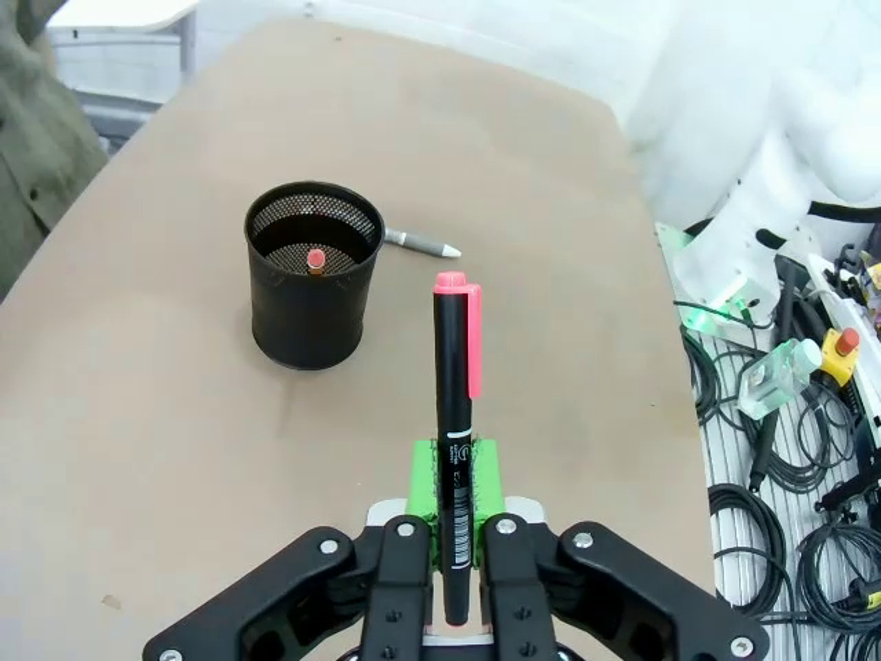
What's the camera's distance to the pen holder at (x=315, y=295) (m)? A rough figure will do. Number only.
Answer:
0.27
